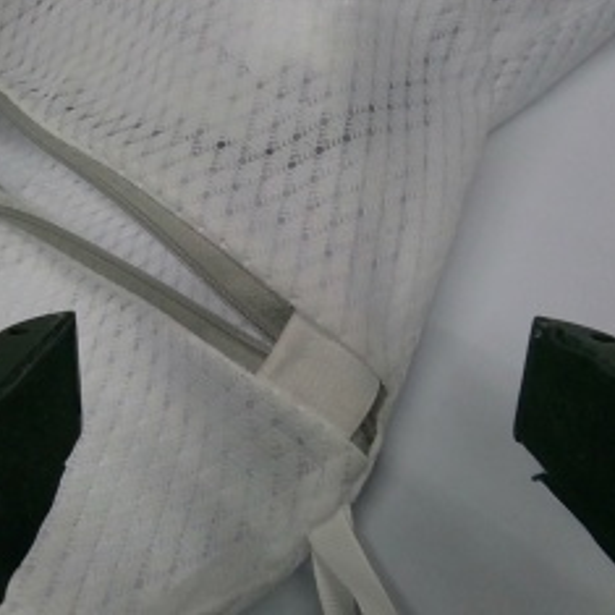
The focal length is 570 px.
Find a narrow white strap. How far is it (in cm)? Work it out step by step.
Pixel: (349, 563)
Edge pixels: (318, 585), (368, 562)
Apparent size = sqrt((368 - 318)**2 + (585 - 562)**2) = 55 px
True size ~ 1.1 cm
Depth = focal length * true size / apparent size = 570 * 1.1 / 55 = 11.4 cm
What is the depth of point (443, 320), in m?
0.148
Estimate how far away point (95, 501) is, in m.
0.113
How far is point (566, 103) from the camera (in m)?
0.192
